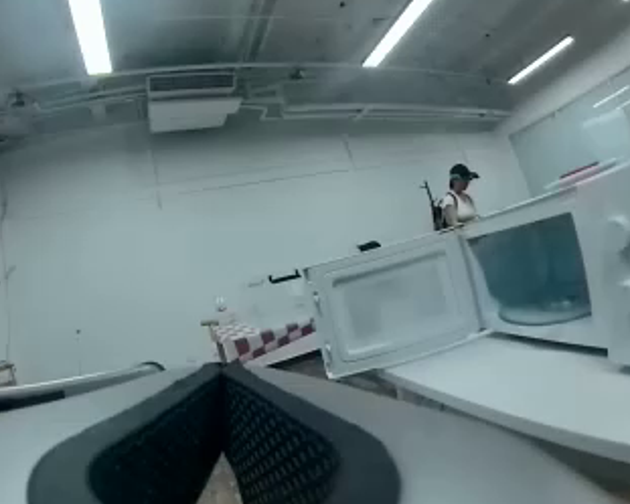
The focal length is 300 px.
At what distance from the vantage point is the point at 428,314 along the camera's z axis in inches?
26.99

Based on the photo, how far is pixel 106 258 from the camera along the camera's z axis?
260.1cm

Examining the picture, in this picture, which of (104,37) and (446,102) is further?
(446,102)

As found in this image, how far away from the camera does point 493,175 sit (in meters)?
4.963

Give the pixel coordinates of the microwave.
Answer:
(584, 270)

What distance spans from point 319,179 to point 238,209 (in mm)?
1092

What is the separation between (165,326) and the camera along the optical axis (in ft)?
9.074

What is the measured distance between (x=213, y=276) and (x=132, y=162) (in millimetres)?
1553

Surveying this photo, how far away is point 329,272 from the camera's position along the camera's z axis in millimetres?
663

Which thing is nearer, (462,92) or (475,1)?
(475,1)

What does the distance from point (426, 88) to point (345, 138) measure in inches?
65.86

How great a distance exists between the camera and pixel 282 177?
3.529 meters

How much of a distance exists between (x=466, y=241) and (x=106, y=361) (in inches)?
123.47

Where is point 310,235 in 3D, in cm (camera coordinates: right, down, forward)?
(-4.1, -18.4, 355.5)

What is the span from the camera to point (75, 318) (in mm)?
2399

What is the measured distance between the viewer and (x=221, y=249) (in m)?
3.109

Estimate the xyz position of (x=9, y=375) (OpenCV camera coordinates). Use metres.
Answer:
(-2.346, 1.106, 1.610)

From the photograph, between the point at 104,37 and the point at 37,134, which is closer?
the point at 104,37
